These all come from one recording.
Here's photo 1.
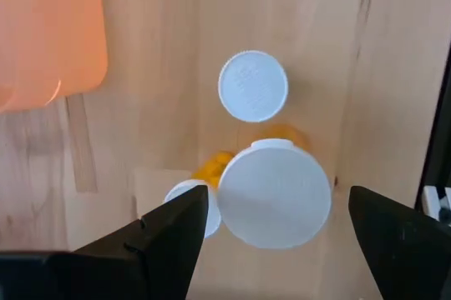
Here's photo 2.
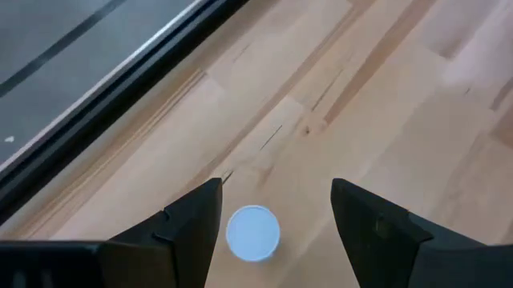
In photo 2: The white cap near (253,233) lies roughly 30 mm from the fingertips.
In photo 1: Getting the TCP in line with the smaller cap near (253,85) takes 13 mm to the left and 44 mm up.
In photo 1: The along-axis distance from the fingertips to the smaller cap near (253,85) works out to 8 mm.
